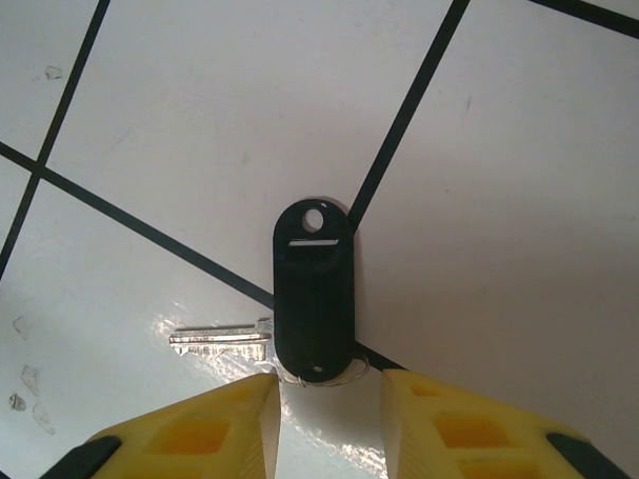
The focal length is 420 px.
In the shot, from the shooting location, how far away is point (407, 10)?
10.7 centimetres

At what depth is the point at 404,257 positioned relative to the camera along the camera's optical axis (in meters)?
0.109

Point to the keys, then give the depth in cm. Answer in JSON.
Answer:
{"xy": [222, 338], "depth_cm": 12.1}

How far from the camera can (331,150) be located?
0.369 feet

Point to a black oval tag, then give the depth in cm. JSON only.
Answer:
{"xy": [312, 293], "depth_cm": 11.2}

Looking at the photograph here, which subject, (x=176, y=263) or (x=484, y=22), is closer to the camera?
(x=484, y=22)

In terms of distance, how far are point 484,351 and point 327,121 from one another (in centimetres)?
7.2

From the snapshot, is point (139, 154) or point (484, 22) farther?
point (139, 154)

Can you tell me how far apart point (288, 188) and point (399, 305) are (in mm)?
43

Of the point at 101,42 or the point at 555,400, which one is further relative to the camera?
the point at 101,42

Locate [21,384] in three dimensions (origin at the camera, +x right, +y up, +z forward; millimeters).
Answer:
(-99, -48, 137)

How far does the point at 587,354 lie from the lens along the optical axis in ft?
0.326

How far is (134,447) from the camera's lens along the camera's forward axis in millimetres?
62

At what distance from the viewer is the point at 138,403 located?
127 mm

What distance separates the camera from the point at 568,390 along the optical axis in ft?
0.329

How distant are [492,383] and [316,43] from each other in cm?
10.1

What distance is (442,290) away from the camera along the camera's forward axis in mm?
107

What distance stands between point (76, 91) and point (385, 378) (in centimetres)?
12.6

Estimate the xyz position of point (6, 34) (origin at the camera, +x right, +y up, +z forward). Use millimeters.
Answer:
(-103, 67, 136)
